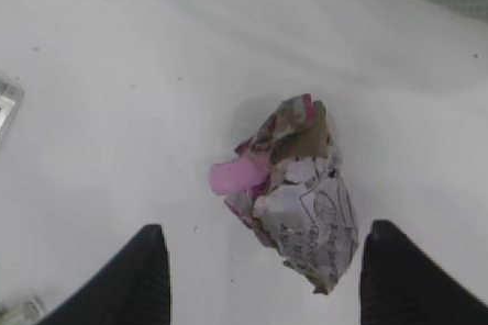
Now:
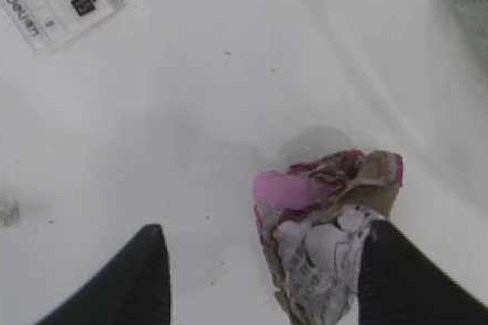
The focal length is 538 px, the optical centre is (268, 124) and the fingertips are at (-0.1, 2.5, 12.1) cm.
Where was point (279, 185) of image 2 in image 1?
[228, 173]
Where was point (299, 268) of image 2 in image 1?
[293, 231]
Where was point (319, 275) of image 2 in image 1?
[314, 228]
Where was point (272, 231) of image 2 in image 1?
[250, 212]
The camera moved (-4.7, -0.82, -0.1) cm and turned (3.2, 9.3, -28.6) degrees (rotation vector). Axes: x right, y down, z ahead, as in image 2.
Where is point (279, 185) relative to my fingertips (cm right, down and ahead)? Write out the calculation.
Match in image 1: (228, 173)
Lens distortion: small
Corrected for the turn = (228, 173) rotated by (-3.2, -9.3, 28.6) degrees = (114, 156)
Disparity in x = 114 − 279 = -165 px
Pixels from centre = 114 − 268 = -154 px
Depth = (focal length × move right − pixels from centre × move ahead) ÷ disparity = (538 × (-4.7) − (-154) × (-0.1)) ÷ (-165) = (-2528.6 − 15.4) ÷ (-165) = -2544 ÷ (-165) = 15.4 cm
Right of the camera = (x − centre x) × depth ÷ focal length = (279 − 268) × 15.4 ÷ 538 = 0.3 cm
Down from the camera = (y − centre y) × depth ÷ focal length = (185 − 124) × 15.4 ÷ 538 = 1.7 cm
From the fingertips = (right, down, depth) − fingertips = (0.3, 1.7, 15.4) − (-0.1, 2.5, 12.1) = (0.4, -0.8, 3.3) cm
Between the fingers? no
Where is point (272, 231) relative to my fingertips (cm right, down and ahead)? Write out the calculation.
Match in image 1: (250, 212)
Lens distortion: small
Corrected for the turn = (250, 212) rotated by (-3.2, -9.3, 28.6) degrees = (115, 203)
Disparity in x = 115 − 272 = -157 px
Pixels from centre = 115 − 268 = -153 px
Depth = (focal length × move right − pixels from centre × move ahead) ÷ disparity = (538 × (-4.7) − (-153) × (-0.1)) ÷ (-157) = (-2528.6 − 15.3) ÷ (-157) = -2543.9 ÷ (-157) = 16.2 cm
Right of the camera = (x − centre x) × depth ÷ focal length = (272 − 268) × 16.2 ÷ 538 = 0.1 cm
Down from the camera = (y − centre y) × depth ÷ focal length = (231 − 124) × 16.2 ÷ 538 = 3.2 cm
From the fingertips = (right, down, depth) − fingertips = (0.1, 3.2, 16.2) − (-0.1, 2.5, 12.1) = (0.2, 0.7, 4.1) cm
Between the fingers? no
